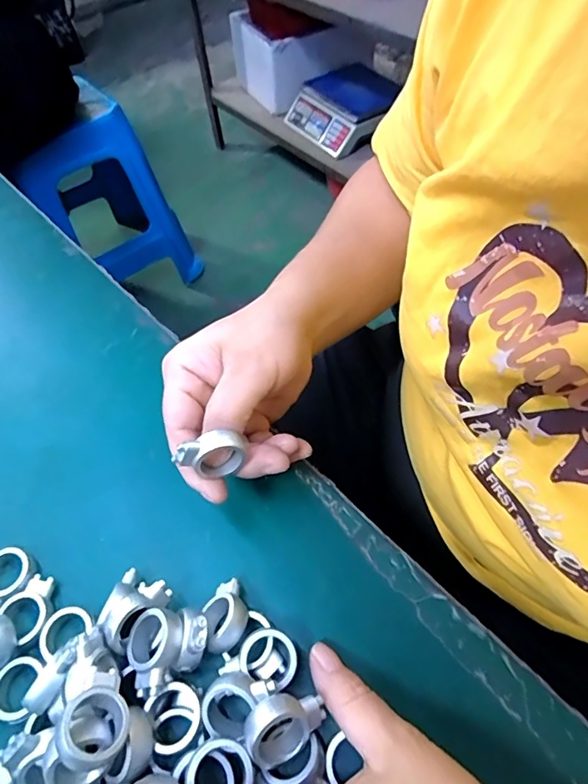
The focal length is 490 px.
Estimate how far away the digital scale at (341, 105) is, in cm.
146.6
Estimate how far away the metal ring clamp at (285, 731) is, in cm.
20.1
